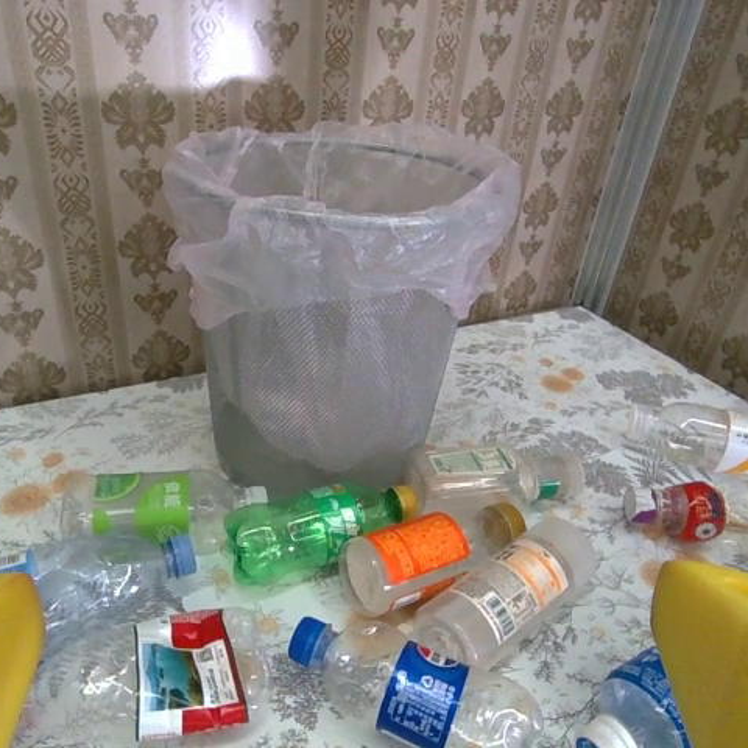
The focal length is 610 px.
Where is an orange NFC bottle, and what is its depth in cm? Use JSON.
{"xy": [393, 568], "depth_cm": 42.9}
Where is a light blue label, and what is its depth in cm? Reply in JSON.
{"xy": [424, 692], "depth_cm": 35.4}
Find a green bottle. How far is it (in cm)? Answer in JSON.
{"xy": [279, 541], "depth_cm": 46.1}
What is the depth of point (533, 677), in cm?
42.8
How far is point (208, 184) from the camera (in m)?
0.42
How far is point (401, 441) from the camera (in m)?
0.53
